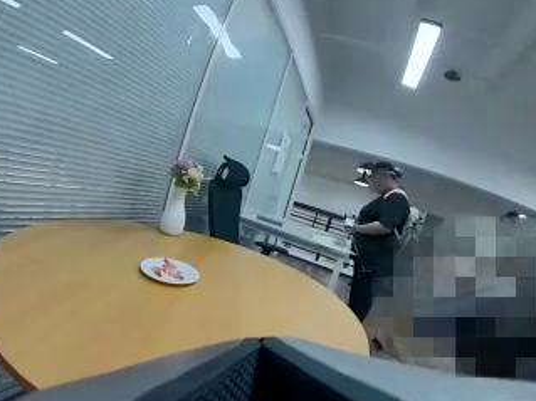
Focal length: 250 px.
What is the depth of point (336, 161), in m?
4.149
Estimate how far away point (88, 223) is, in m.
0.754
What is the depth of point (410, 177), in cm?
374.7
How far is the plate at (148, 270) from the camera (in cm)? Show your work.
Actual size ≈ 14.9 cm
Edges: (138, 266), (198, 276)
Size in the image = √((198 - 138)² + (276 - 266)²) = 61 px
Distance from the camera = focal length × actual size / size in the image = 250 × 14.9 / 61 = 61.1 cm
